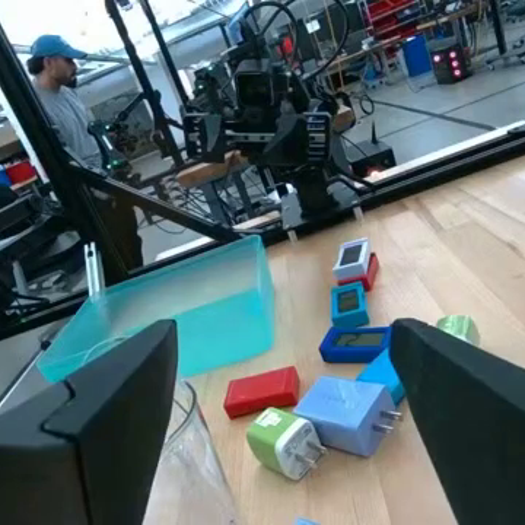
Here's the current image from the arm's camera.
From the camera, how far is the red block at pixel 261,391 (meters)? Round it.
0.39 meters
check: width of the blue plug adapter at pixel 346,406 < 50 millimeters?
No
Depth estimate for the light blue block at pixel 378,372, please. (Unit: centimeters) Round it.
35 centimeters
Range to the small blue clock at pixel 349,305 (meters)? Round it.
0.46 meters
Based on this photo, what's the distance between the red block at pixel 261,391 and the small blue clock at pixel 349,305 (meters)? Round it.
0.13 meters
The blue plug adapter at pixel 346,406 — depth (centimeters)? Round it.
32 centimeters
